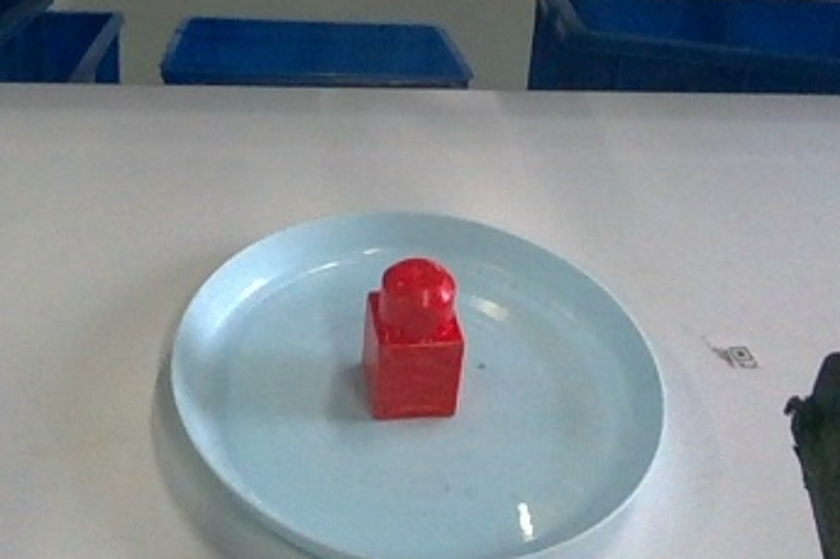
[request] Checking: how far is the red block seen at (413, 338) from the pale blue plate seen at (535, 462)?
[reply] 0.06 meters
